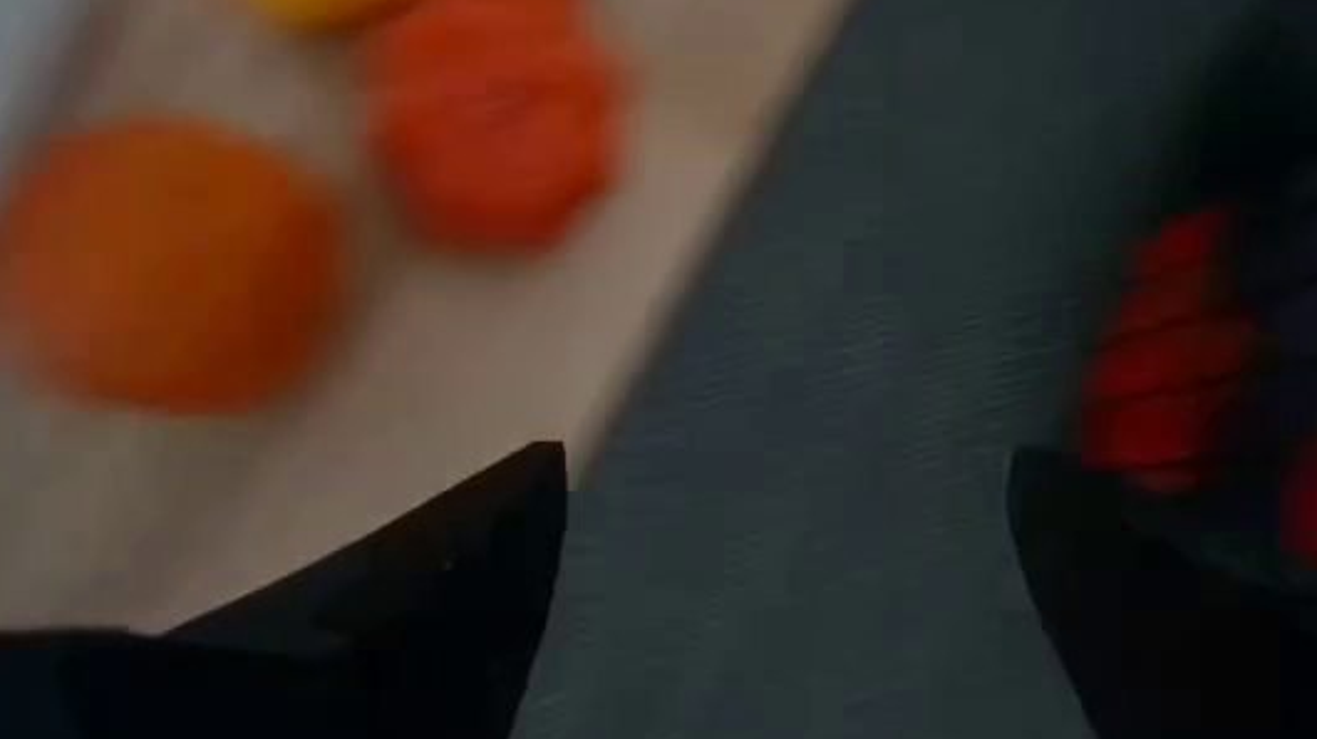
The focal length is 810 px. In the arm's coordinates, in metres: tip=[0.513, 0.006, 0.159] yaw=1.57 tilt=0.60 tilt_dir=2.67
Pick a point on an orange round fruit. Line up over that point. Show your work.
Orange round fruit: pixel (159, 271)
Where the gripper would land: (617, 493)
Gap right in the image ~ -0.112 m
Gap up in the image ~ 0.047 m
Image right, in the arm's axes = (cos(yaw), sin(yaw)) = (cos(1.57), sin(1.57)) = (0.001, 1.000)
Image up, in the arm's axes = (-sin(yaw), cos(yaw)) = (-1.000, 0.001)
Move = gap right * image right + gap up * image up = -0.112 * (0.001, 1.000) + 0.047 * (-1.000, 0.001) = (-0.047, -0.112) m
New position = tip + move = (0.513, 0.006) + (-0.047, -0.112) = (0.466, -0.106) m
Distance to move = sqrt((-0.047)**2 + (-0.112)**2) = 0.121 m
Lined up already (within 0.02 m)? 0.121 >= 0.02, so no
